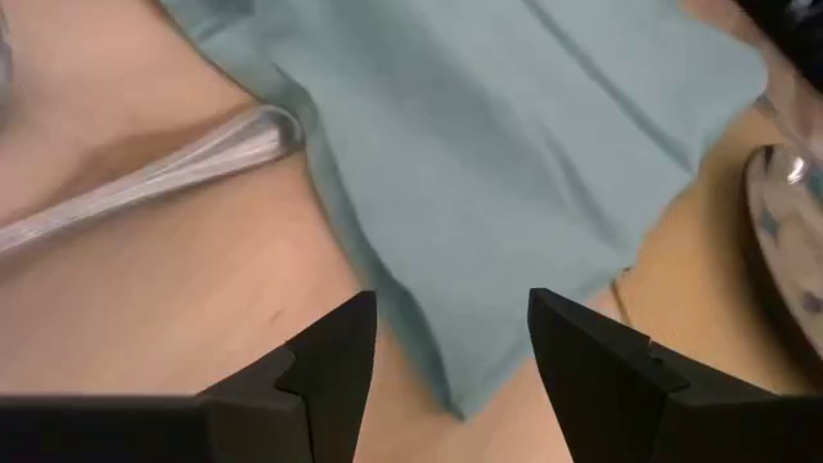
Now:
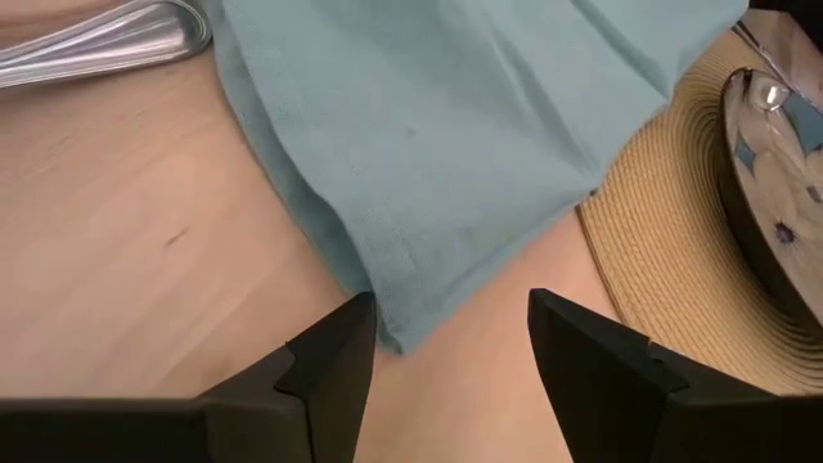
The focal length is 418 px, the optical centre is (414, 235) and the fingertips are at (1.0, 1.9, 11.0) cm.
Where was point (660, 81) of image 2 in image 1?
[686, 160]
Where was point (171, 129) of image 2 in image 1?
[273, 220]
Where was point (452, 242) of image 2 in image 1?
[503, 321]
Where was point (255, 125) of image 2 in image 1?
[338, 214]
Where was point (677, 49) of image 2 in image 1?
[700, 129]
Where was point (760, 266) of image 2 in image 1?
[788, 338]
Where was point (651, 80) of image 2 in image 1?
[678, 159]
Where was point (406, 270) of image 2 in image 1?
[468, 346]
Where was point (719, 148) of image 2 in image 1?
[743, 221]
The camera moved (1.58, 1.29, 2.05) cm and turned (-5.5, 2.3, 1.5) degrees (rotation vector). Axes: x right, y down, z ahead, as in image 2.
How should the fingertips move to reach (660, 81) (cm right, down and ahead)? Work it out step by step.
Match in image 1: (686, 160)
Lens distortion: small
Corrected for the turn = (686, 160) rotated by (5.5, -2.3, -1.5) degrees = (666, 113)
Shift in y = 113 − 81 = 32 px
Pixels from centre = 113 − 235 = -122 px
Depth = (focal length × move down − pixels from centre × move ahead) / shift = (418 × 1.29 − (-122) × 2.05) / 32 = (539.22 − (-250.1)) / 32 = 789.32 / 32 = 24.7 cm
Right of the camera ≈ 14.7 cm
Down from the camera ≈ -9.2 cm
Offset = (right, down, depth) − fingertips = (14.7, -9.2, 24.7) − (1.0, 1.9, 11.0) = (13.7, -11.1, 13.7) cm
Is that point where the fingertips would close? no
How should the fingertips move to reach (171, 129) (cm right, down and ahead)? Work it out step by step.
Match in image 1: (273, 220)
Lens distortion: small
Corrected for the turn = (273, 220) rotated by (5.5, -2.3, -1.5) degrees = (252, 183)
Shift in x = 252 − 171 = 81 px
Pixels from centre = 252 − 414 = -162 px
Depth = (focal length × move right − pixels from centre × move ahead) / shift = (418 × 1.58 − (-162) × 2.05) / 81 = (660.44 − (-332.1)) / 81 = 992.54 / 81 = 12.3 cm
Right of the camera ≈ -7.3 cm
Down from the camera ≈ -3.2 cm
Offset = (right, down, depth) − fingertips = (-7.3, -3.2, 12.3) − (1.0, 1.9, 11.0) = (-8.3, -5.1, 1.3) cm
Is that point where the fingertips would close? no
